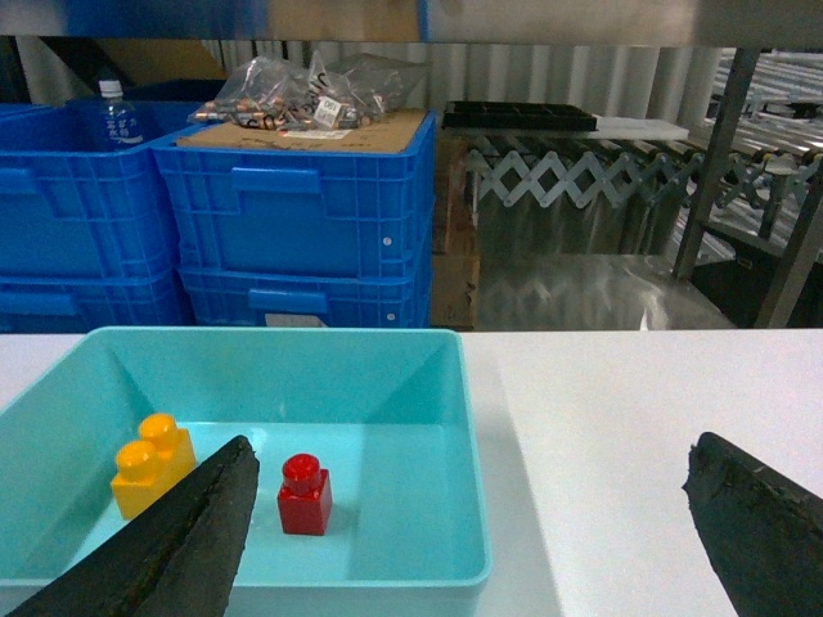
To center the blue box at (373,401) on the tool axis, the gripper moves 2in left and 9in down.
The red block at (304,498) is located 11in from the end effector's fingertips.
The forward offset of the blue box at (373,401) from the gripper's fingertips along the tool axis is 12in.
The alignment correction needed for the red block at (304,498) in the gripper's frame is 4in left and 8in down.
